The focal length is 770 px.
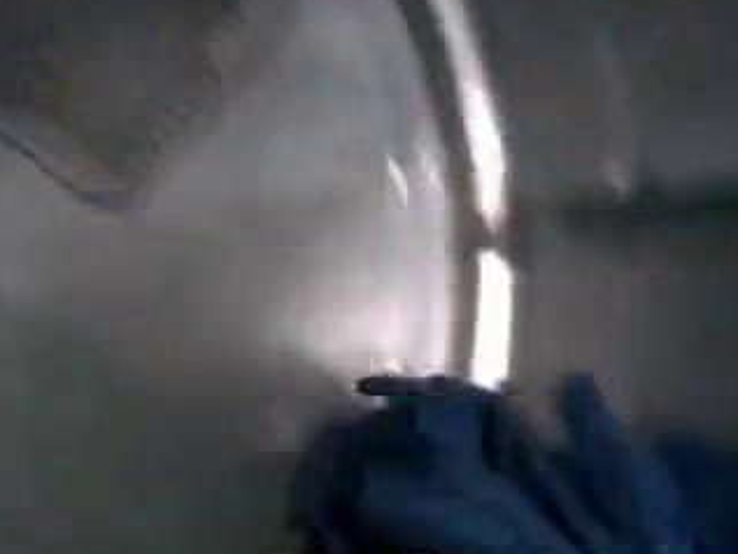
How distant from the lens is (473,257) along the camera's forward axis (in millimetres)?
240

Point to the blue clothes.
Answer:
[576,515]

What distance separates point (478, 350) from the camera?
236 millimetres

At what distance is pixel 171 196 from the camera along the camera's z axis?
21.6cm

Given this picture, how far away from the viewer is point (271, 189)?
0.225 m

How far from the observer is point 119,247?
0.212 meters

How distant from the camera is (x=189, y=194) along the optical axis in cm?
21.8
